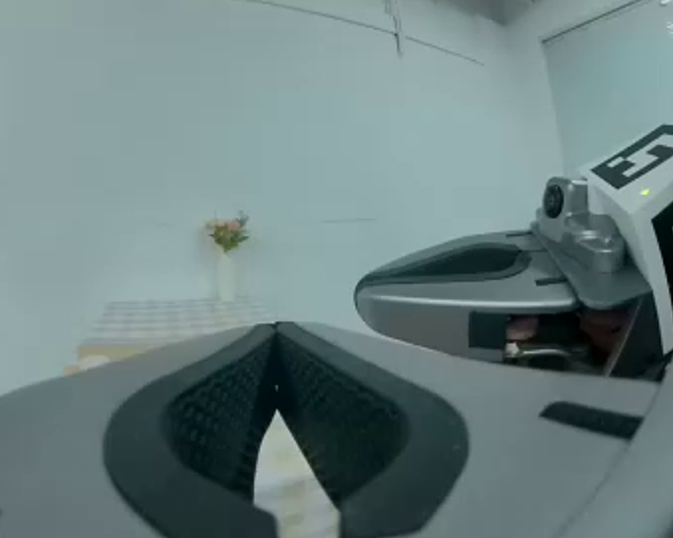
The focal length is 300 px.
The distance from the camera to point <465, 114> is 1721mm.
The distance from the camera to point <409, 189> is 1571mm.
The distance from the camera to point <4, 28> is 493mm.
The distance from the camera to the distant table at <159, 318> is 916mm.
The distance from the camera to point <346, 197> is 1395mm.
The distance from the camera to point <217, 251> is 1161mm.
